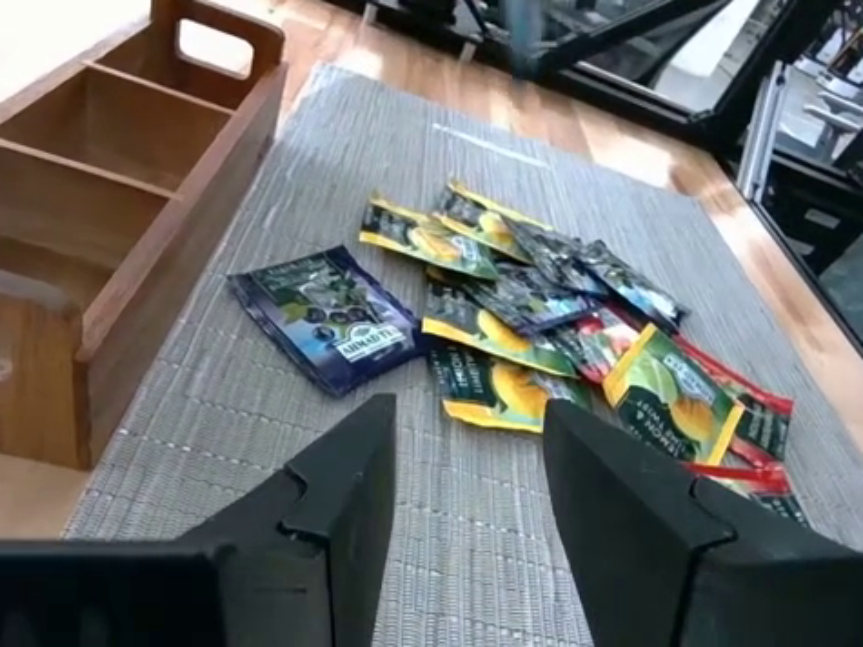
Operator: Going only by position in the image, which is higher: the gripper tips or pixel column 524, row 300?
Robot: pixel column 524, row 300
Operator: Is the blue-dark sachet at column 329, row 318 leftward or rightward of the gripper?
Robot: left
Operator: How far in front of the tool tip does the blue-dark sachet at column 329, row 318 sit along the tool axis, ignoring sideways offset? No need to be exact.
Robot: ~15 centimetres
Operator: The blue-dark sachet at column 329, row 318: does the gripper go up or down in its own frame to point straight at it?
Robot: down
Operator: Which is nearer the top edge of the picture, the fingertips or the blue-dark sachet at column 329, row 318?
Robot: the blue-dark sachet at column 329, row 318
